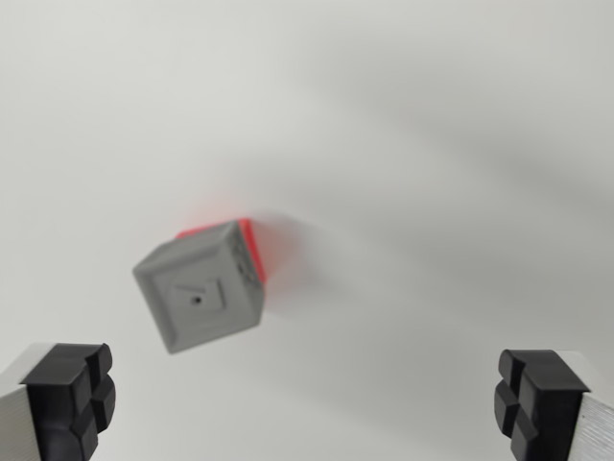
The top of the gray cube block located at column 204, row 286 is 10.7 cm above the work surface.
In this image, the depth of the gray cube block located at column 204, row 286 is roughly 26.3 cm.
